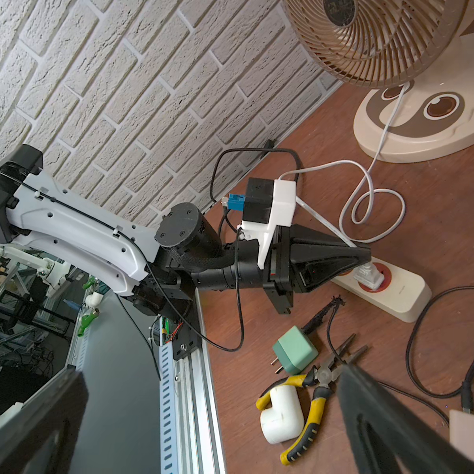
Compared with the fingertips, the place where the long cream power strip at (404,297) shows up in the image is higher.
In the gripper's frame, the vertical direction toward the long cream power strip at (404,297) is down.
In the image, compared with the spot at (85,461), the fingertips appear higher.
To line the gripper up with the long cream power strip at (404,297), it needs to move 20.4 centimeters right.
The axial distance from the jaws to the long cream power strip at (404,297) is 16.8 centimeters.
